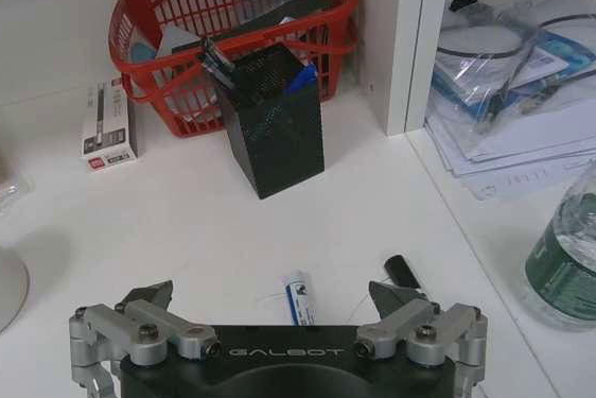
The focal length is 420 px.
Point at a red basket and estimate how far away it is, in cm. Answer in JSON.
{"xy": [198, 0], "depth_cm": 51.2}
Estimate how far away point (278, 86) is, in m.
0.385
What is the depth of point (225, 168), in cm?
43.9
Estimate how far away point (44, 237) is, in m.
0.425
